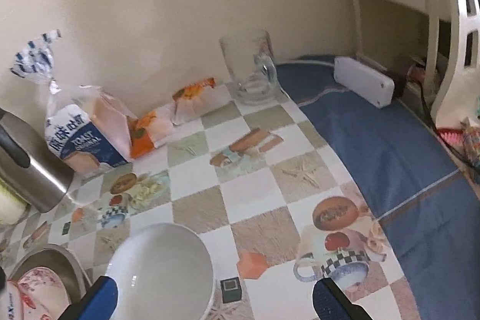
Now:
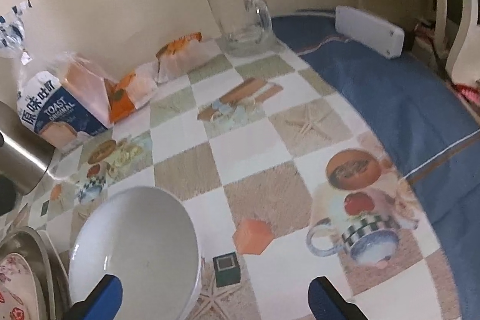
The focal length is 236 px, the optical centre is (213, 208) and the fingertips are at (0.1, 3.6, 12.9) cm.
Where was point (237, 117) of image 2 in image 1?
[244, 165]
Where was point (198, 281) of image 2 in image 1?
[212, 297]
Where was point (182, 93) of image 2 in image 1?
[196, 137]
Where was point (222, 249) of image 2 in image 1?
[228, 274]
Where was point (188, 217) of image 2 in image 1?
[205, 248]
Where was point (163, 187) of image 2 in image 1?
[182, 223]
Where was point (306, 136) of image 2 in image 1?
[299, 184]
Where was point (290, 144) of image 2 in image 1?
[286, 192]
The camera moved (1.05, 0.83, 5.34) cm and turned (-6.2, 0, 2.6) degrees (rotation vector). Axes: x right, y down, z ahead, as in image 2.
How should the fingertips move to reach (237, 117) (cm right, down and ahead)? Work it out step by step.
Match in image 1: (244, 165)
Lens distortion: too large to triangulate
Depth by eye ≈ 23.9 cm
Right of the camera ≈ 2.7 cm
Down from the camera ≈ -9.7 cm
Offset = (right, down, depth) - fingertips = (2.7, -9.7, 23.9) - (0.1, 3.6, 12.9) = (2.6, -13.3, 11.0) cm
Would closing now pinch that exact spot? no
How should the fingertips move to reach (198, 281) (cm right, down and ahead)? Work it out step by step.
Match in image 1: (212, 297)
Lens distortion: too large to triangulate
Depth by eye ≈ 12.2 cm
Right of the camera = (x - centre x) · depth / focal length = (198 - 213) · 12.2 / 236 = -0.8 cm
Down from the camera = (y - centre y) · depth / focal length = (281 - 208) · 12.2 / 236 = 3.8 cm
Offset = (right, down, depth) - fingertips = (-0.8, 3.8, 12.2) - (0.1, 3.6, 12.9) = (-0.9, 0.2, -0.7) cm
Would closing now pinch that exact spot? yes
